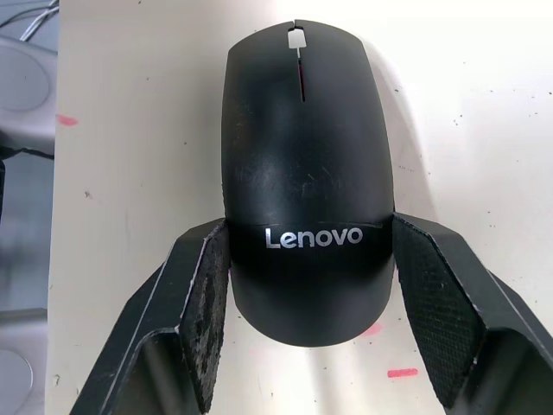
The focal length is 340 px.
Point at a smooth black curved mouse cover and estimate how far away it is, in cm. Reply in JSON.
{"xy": [308, 192], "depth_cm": 9.3}
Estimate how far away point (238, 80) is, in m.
0.115
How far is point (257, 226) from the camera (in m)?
0.094
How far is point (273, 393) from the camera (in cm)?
13.1
